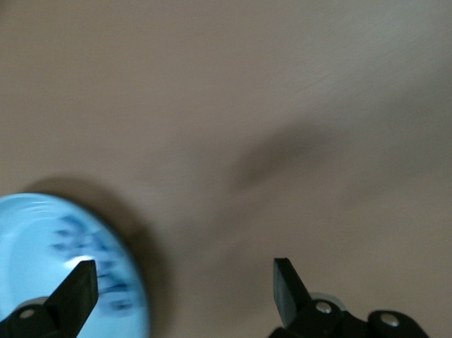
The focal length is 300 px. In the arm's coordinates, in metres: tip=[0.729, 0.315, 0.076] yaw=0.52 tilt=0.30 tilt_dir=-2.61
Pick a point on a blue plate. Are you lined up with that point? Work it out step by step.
Blue plate: pixel (22, 243)
Going straight down, the gripper lands at: (220, 216)
Offset right in the picture ≈ -0.198 m
Offset up in the picture ≈ -0.041 m
Picture right, in the arm's axes = (cos(yaw), sin(yaw)) = (cos(0.52), sin(0.52)) = (0.868, 0.497)
Picture up, in the arm's axes = (-sin(yaw), cos(yaw)) = (-0.497, 0.868)
Move = offset right · picture right + offset up · picture up = -0.198 · (0.868, 0.497) + (-0.041) · (-0.497, 0.868) = (-0.151, -0.134) m
Target = tip + move = (0.729, 0.315) + (-0.151, -0.134) = (0.578, 0.181) m
Length of the move = √((-0.151)² + (-0.134)²) = 0.202 m
Lined up (within 0.02 m)? 0.202 ≥ 0.02, so no
